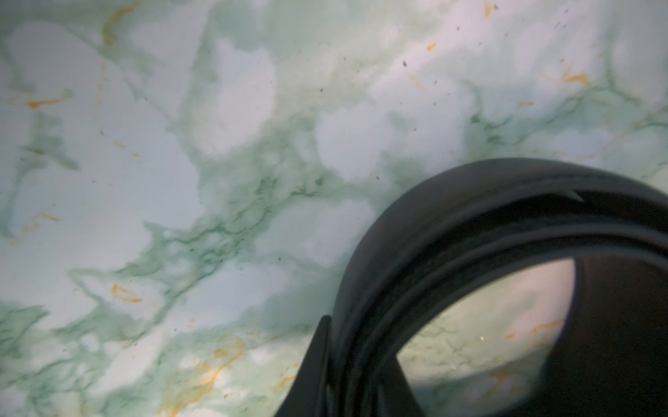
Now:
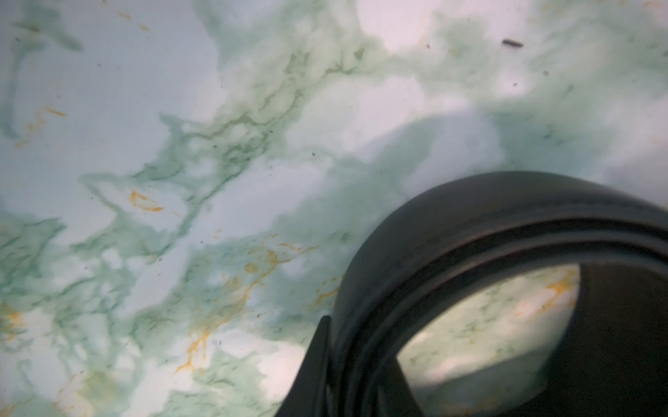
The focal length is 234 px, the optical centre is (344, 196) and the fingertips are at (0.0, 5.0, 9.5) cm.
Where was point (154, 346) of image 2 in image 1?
out of view
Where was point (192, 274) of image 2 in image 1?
[165, 357]
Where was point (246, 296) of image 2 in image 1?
[214, 379]
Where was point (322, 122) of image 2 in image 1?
[287, 233]
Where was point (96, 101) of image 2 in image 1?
[87, 210]
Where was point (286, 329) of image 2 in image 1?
[251, 409]
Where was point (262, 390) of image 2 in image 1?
out of view
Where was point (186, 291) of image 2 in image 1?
[158, 373]
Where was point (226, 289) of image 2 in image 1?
[196, 371]
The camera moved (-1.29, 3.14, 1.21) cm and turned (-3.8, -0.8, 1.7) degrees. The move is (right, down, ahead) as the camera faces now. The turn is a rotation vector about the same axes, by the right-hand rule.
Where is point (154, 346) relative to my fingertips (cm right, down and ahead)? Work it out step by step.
In image 1: out of view, so can't triangulate
Estimated depth ≈ 10.4 cm
Right of the camera ≈ -8.5 cm
Down from the camera ≈ 6.3 cm
From the fingertips = (right, down, depth) − fingertips = (-8.5, 6.3, 10.4) − (0.0, 5.0, 9.5) = (-8.5, 1.3, 0.9) cm
Is that point where the fingertips would close? no
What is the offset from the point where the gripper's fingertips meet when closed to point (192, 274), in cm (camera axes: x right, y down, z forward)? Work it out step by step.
In image 1: (165, 357)
Lens distortion: small
With the camera's turn undone = (165, 357) rotated by (3.8, 0.8, -1.7) degrees = (182, 338)
Shift in y = 338 − 274 = 64 px
Pixels from centre = 338 − 196 = 142 px
Depth = (focal length × move down − pixels from centre × move ahead) / shift = (234 × 3.14 − 142 × 1.21) / 64 = (734.76 − 171.82) / 64 = 562.94 / 64 = 8.8 cm
Right of the camera = (x − centre x) × depth / focal length = (192 − 344) × 8.8 / 234 = -5.7 cm
Down from the camera = (y − centre y) × depth / focal length = (274 − 196) × 8.8 / 234 = 2.9 cm
From the fingertips = (right, down, depth) − fingertips = (-5.7, 2.9, 8.8) − (0.0, 5.0, 9.5) = (-5.7, -2.1, -0.7) cm
Is that point where the fingertips would close? no
